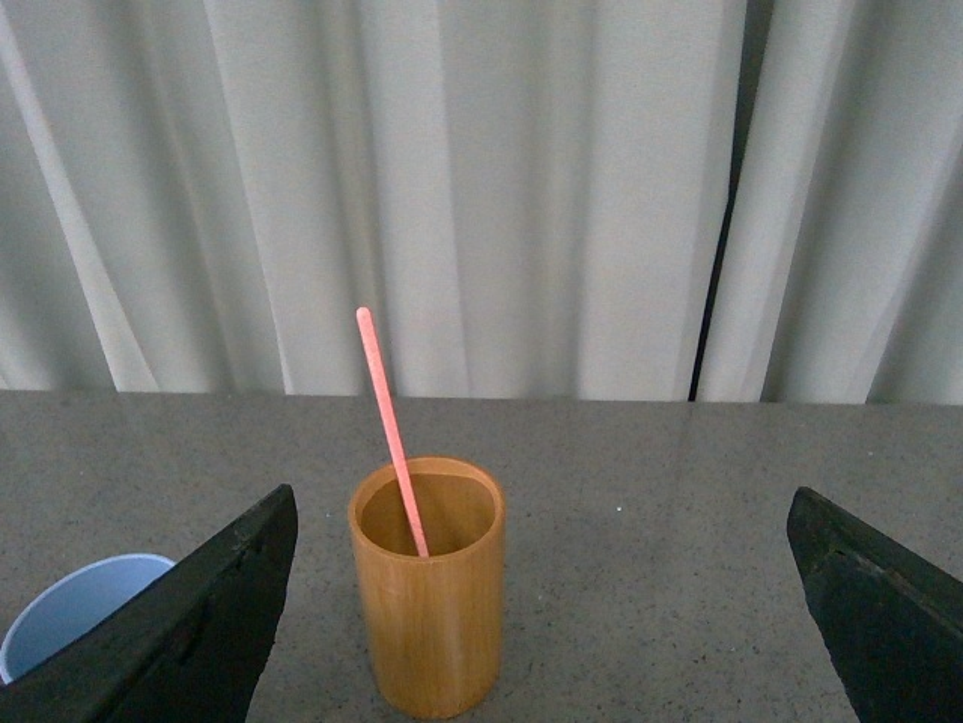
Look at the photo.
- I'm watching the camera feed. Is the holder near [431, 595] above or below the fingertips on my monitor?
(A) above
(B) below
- (B)
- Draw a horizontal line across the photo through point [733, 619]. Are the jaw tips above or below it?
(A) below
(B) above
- (B)
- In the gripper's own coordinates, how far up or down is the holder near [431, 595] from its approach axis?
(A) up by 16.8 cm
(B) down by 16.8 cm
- (B)
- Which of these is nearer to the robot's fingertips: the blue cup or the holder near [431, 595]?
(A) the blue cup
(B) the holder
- (B)
